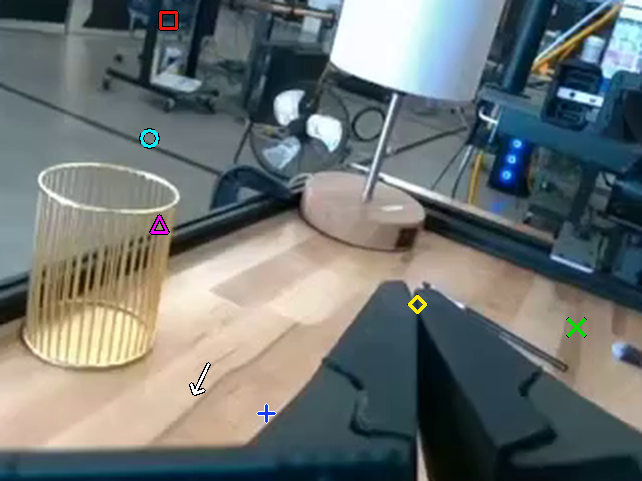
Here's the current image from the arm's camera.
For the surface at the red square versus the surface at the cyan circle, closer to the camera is the surface at the cyan circle.
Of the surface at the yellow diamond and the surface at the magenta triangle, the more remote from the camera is the surface at the magenta triangle.
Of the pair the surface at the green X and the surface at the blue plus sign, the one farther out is the surface at the green X.
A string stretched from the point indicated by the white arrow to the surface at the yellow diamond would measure 26 cm.
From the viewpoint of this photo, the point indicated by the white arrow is 34 cm away.
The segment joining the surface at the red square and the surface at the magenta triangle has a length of 356 cm.
